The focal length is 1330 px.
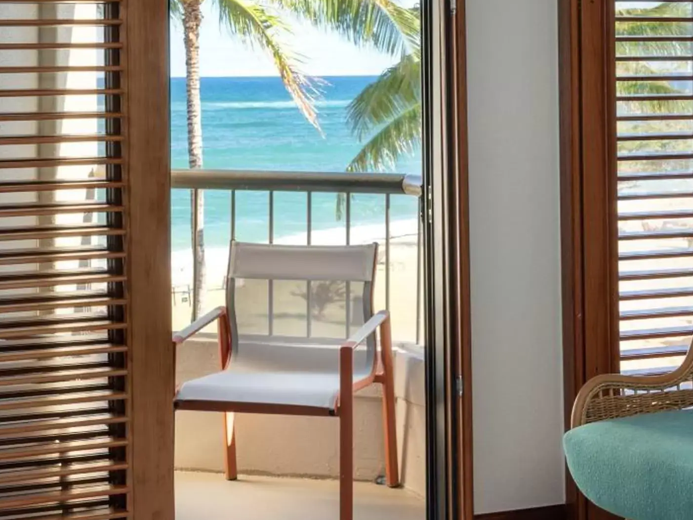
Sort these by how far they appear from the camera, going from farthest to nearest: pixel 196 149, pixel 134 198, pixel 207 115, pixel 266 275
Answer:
pixel 207 115, pixel 196 149, pixel 266 275, pixel 134 198

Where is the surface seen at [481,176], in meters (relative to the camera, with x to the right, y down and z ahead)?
(0.41, -0.25, 4.02)

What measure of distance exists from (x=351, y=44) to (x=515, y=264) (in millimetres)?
3631

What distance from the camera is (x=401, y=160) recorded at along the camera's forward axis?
25.6ft

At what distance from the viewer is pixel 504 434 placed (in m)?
4.11

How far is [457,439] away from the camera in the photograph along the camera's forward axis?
4.01 metres

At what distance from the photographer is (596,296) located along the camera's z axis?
13.4ft

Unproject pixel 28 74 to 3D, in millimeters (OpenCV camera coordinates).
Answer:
(-822, -480, 3451)

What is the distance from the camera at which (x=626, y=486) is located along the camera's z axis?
11.4 ft

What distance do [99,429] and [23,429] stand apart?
0.64 feet

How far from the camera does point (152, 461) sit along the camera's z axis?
357 centimetres

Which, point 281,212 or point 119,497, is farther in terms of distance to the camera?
point 281,212

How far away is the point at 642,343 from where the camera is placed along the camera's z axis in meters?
4.26

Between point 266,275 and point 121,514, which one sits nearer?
point 121,514

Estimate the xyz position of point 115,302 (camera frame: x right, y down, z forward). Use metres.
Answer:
(-0.60, 0.11, 3.50)

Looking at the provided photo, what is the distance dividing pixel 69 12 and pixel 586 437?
5.84 ft

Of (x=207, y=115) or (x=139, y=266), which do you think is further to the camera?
(x=207, y=115)

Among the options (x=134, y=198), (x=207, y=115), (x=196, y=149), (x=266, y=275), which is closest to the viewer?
(x=134, y=198)

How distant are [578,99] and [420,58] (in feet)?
1.65

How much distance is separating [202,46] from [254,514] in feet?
14.0

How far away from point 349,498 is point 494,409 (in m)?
0.58

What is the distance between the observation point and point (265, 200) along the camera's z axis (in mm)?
8966

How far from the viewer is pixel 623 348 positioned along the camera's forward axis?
4218mm
